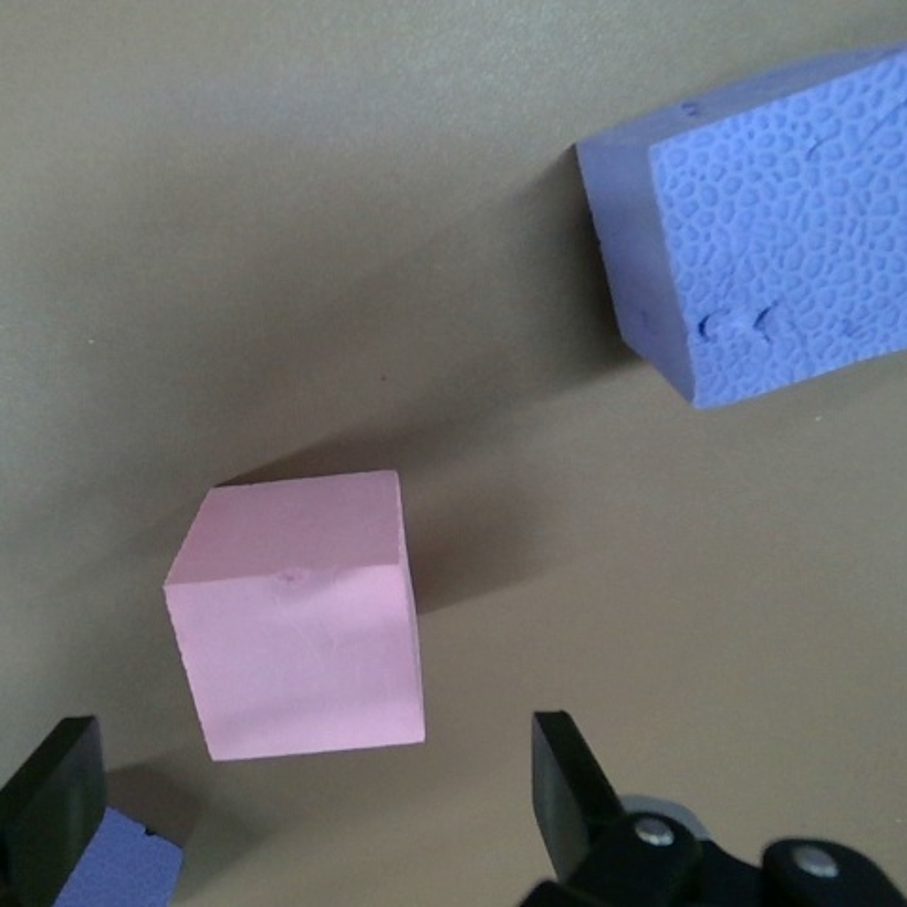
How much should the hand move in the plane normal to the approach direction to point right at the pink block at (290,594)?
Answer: Left by 0.3 inches, up by 0.9 inches
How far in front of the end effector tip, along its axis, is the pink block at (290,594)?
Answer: 0.9 inches
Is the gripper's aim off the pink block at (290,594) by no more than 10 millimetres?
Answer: No
